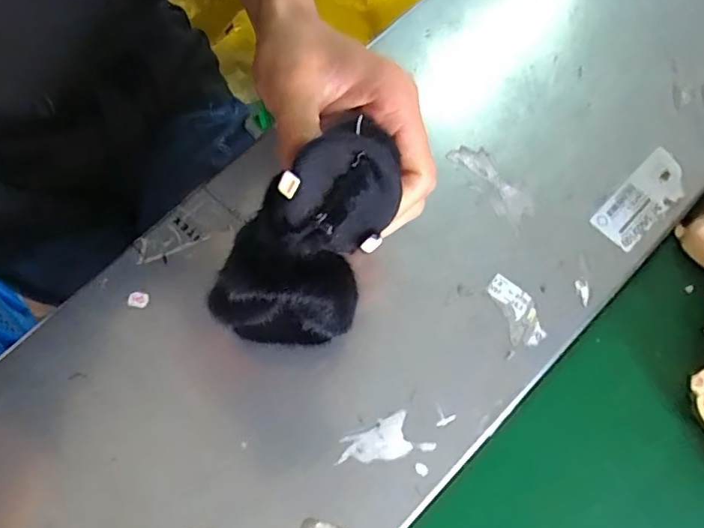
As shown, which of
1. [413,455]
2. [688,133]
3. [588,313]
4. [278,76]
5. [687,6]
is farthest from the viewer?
[687,6]

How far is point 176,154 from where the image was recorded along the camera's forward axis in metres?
0.452

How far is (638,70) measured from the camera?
41.5 centimetres

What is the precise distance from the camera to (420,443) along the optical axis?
0.316m

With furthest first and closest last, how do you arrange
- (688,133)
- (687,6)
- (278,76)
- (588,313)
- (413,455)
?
(687,6) > (688,133) > (588,313) > (413,455) > (278,76)

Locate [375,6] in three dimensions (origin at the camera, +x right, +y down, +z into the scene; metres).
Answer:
(0.021, -0.239, 0.515)

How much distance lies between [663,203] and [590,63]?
116 millimetres

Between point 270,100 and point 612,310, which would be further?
point 612,310

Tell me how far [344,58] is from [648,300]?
26.8 centimetres

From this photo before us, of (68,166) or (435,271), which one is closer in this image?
(435,271)

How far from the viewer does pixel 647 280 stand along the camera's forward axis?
39.1cm

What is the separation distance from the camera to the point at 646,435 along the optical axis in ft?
1.167

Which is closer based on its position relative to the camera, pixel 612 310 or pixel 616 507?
pixel 616 507

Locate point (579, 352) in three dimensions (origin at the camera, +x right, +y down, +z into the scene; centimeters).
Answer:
(15.3, 6.0, 37.8)

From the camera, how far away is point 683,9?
0.435 m

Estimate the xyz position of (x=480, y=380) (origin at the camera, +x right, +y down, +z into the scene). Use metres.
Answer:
(0.076, 0.070, 0.330)

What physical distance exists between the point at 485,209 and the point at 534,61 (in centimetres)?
12.5

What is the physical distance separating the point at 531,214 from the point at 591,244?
1.67 inches

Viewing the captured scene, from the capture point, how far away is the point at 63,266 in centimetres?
44.3

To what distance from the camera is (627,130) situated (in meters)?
0.391

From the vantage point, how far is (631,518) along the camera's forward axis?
1.122 feet

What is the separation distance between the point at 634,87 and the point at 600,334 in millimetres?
180

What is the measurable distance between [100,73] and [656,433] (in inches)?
18.87
